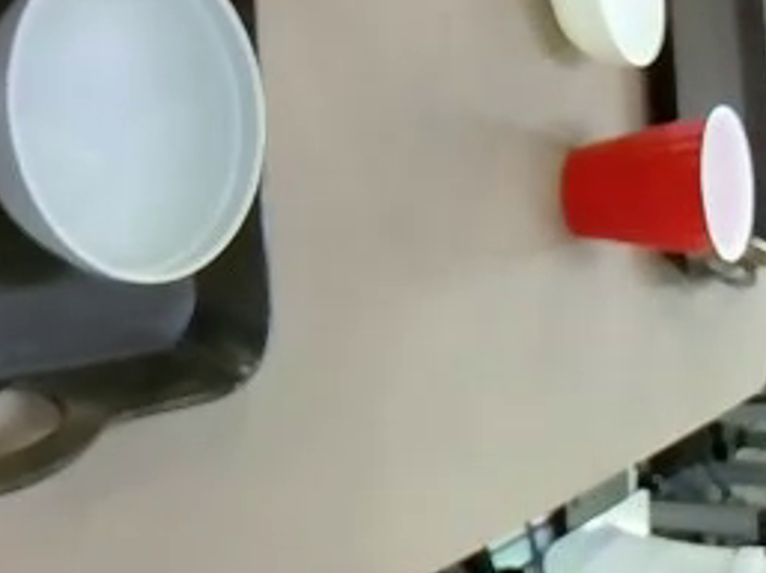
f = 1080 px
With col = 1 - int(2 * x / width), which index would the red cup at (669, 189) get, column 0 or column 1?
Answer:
Column 0.
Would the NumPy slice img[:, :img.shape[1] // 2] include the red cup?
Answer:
No.
